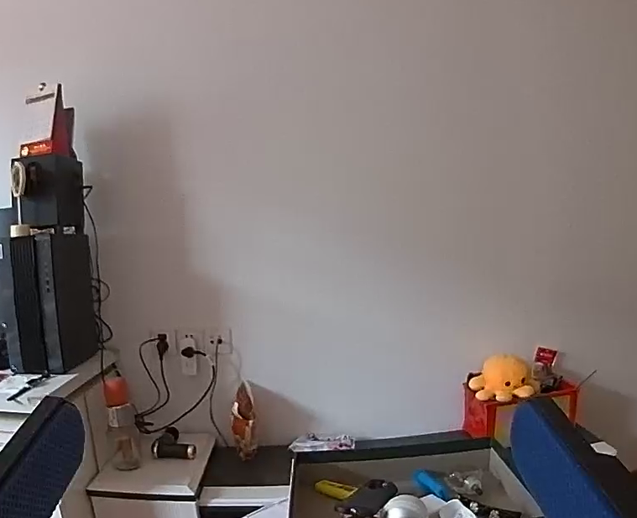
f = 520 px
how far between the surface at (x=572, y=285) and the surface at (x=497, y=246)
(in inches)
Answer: approximately 12.6in
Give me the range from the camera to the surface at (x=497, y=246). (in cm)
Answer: approximately 158.8cm
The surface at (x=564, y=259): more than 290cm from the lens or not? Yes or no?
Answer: no
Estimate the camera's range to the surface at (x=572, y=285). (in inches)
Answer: approximately 63.3in
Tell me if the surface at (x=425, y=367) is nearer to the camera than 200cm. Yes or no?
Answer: yes
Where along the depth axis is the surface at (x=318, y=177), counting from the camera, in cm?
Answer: approximately 155.0cm
